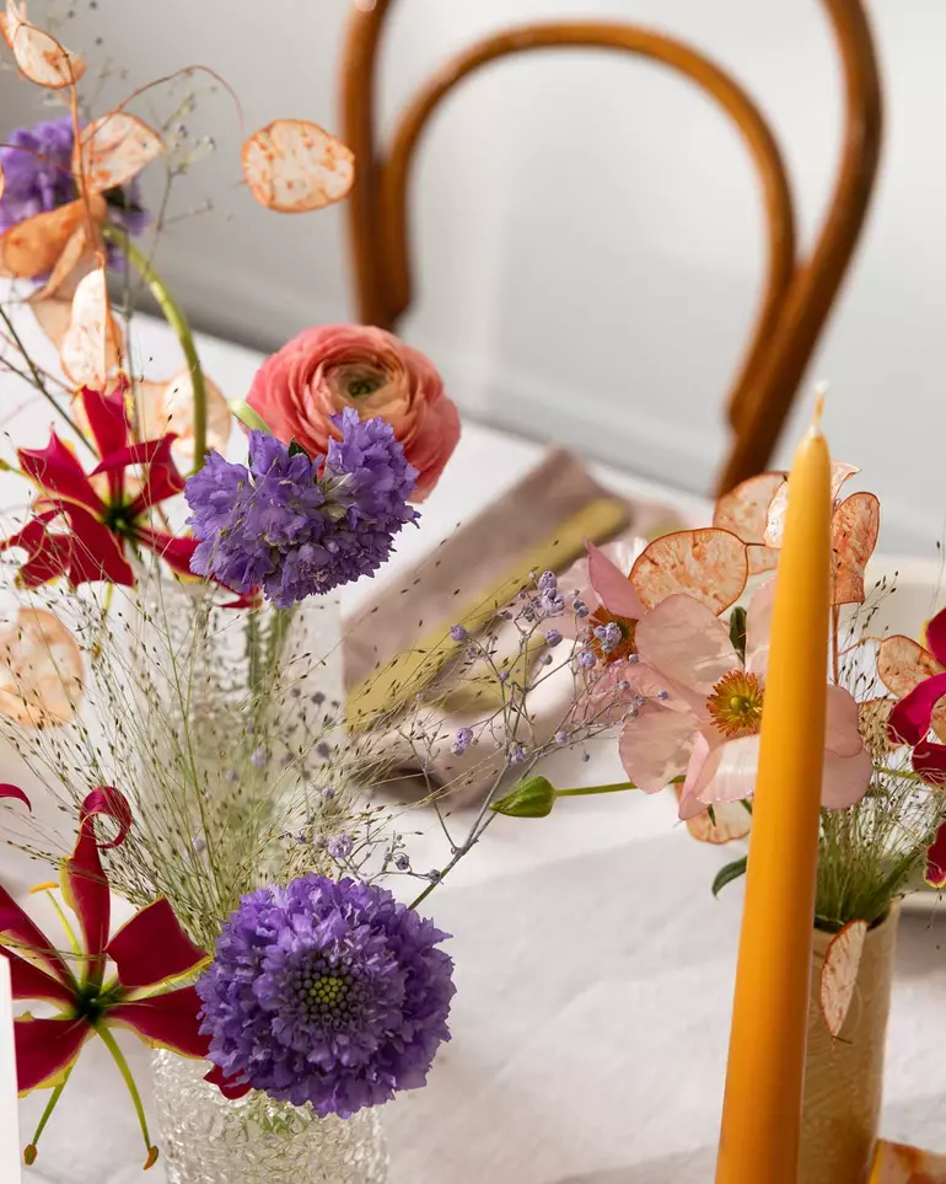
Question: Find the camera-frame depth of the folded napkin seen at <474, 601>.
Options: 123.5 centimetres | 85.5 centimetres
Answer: 85.5 centimetres

